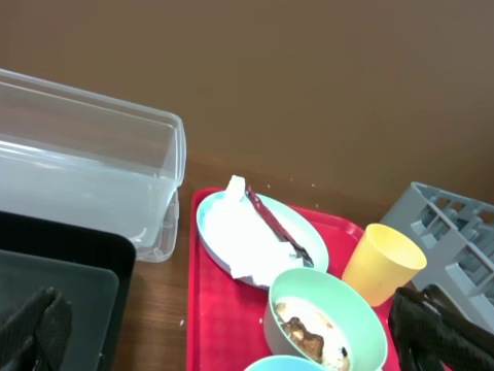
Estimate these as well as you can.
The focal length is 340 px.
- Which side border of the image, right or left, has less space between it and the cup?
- Right
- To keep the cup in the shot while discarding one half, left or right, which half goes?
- Left
